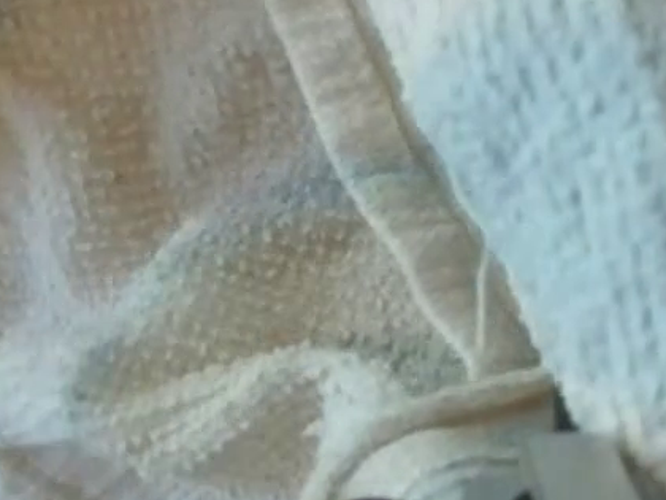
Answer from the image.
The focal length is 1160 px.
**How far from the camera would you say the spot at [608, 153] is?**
122 millimetres

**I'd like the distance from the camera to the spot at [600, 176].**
123 millimetres

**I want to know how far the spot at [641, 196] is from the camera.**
120 millimetres

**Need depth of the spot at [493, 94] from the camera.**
129 millimetres

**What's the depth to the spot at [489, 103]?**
129 millimetres

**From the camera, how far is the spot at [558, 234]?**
127 millimetres

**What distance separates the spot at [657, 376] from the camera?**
121 millimetres

